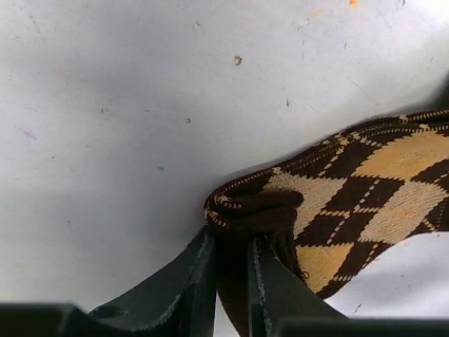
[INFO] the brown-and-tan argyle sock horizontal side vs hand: Right
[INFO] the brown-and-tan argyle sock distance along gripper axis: 3.2 cm
